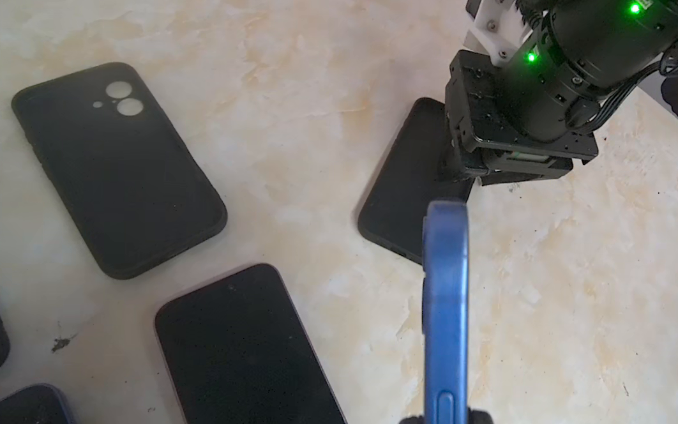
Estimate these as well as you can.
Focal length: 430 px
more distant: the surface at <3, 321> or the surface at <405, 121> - the surface at <405, 121>
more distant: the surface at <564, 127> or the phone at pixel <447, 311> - the surface at <564, 127>
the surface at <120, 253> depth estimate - 29 cm
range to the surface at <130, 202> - 31 cm
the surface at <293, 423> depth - 25 cm
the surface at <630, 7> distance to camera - 16 cm
